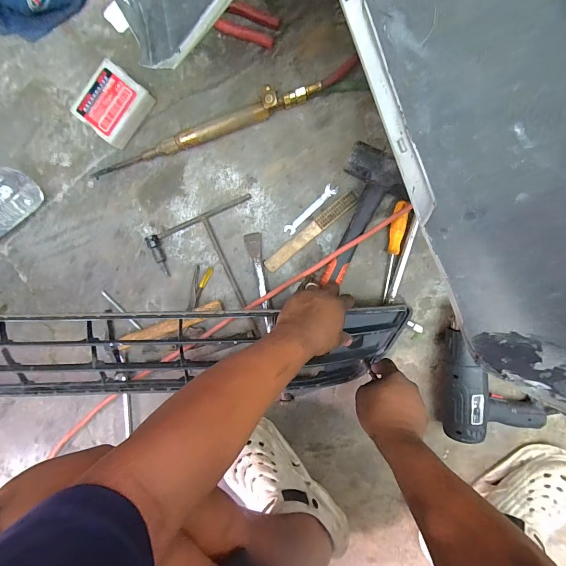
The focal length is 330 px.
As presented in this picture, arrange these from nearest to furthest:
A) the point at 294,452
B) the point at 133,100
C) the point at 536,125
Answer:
the point at 536,125, the point at 133,100, the point at 294,452

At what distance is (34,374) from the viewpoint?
0.601 meters

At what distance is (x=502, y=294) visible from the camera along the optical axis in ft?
0.793

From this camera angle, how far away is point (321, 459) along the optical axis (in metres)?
0.622

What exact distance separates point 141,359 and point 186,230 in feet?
0.850

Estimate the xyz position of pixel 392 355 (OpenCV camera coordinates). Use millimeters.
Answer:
(198, 132, 592)

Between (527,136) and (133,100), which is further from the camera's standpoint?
(133,100)

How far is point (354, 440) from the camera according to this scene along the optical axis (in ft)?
2.002

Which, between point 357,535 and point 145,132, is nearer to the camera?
point 145,132

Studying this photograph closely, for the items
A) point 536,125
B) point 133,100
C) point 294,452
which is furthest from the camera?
point 294,452

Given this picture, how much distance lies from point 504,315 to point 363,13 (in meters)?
0.281

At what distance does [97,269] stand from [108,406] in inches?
10.34

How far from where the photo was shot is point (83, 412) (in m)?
0.627

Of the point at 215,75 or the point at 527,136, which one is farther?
the point at 215,75

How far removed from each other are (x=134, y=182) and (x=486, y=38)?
1.769 ft

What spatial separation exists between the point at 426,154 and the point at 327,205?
270mm

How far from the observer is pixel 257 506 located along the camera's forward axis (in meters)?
0.555

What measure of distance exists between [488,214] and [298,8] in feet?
1.659

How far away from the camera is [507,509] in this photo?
1.757 ft

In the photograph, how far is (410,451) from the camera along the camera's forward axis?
0.368m

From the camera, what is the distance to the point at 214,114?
0.561 meters

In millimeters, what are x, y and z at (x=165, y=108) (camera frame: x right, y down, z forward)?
(-207, -306, 572)

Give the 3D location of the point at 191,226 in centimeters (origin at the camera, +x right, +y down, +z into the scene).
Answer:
(-16.5, -10.2, 58.7)
